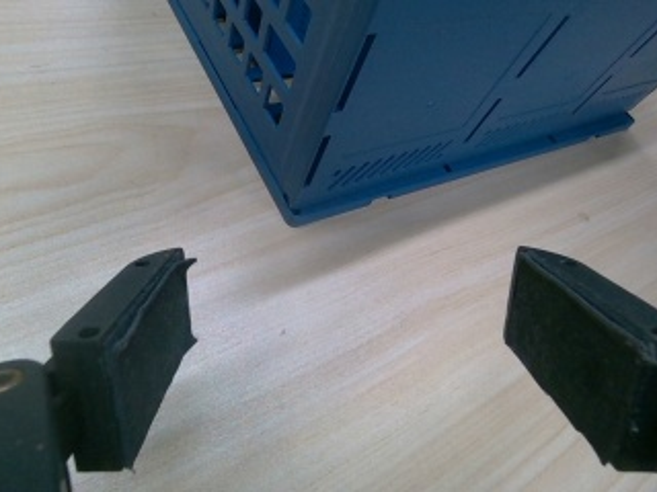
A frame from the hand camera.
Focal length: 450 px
- deeper of the surface at (504, 411) and the surface at (300, 433): the surface at (504, 411)
- lens-to-surface at (327, 162) distance: 15.3 cm
- the surface at (292, 316) camera depth: 15.7 cm
- deeper of the surface at (233, 398) and the surface at (378, 339): the surface at (378, 339)
- the surface at (401, 261) camera depth: 18.5 cm
- the surface at (378, 339) distance from the surface at (504, 411): 5.3 cm
